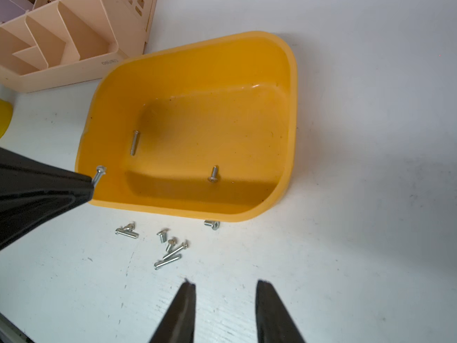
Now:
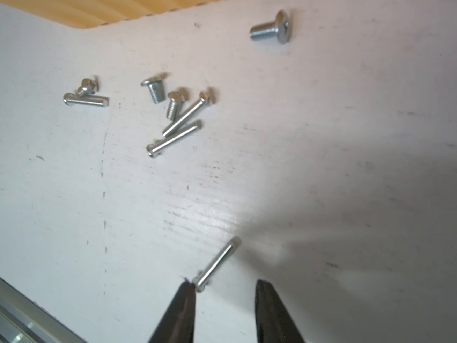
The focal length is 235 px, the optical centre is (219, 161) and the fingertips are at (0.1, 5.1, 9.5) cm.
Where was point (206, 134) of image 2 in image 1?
[182, 261]
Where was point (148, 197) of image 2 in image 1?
[150, 291]
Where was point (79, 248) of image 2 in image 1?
[101, 320]
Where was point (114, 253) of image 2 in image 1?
[124, 324]
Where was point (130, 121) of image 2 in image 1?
[147, 248]
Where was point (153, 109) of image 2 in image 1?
[160, 245]
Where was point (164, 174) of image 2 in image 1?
[160, 279]
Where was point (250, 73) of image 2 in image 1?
[203, 237]
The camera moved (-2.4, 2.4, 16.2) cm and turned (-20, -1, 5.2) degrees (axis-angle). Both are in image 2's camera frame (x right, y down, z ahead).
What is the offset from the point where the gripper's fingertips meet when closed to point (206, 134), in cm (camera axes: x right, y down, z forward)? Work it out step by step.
In image 1: (182, 261)
Lens distortion: small, but non-square pixels can throw off triangulation
Depth ≈ 12.0 cm
Right of the camera = (x - centre x) × depth / focal length = (206 - 219) × 12.0 / 235 = -0.7 cm
Down from the camera = (y - centre y) × depth / focal length = (134 - 161) × 12.0 / 235 = -1.4 cm
Offset = (right, down, depth) - fingertips = (-0.7, -1.4, 12.0) - (0.1, 5.1, 9.5) = (-0.8, -6.5, 2.5) cm
Between the fingers? no
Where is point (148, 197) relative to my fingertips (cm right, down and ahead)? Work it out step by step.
In image 1: (150, 291)
Lens distortion: small, but non-square pixels can throw off triangulation
Depth ≈ 13.8 cm
Right of the camera = (x - centre x) × depth / focal length = (148 - 219) × 13.8 / 235 = -4.2 cm
Down from the camera = (y - centre y) × depth / focal length = (197 - 161) × 13.8 / 235 = 2.1 cm
Offset = (right, down, depth) - fingertips = (-4.2, 2.1, 13.8) - (0.1, 5.1, 9.5) = (-4.3, -3.0, 4.3) cm
Between the fingers? no
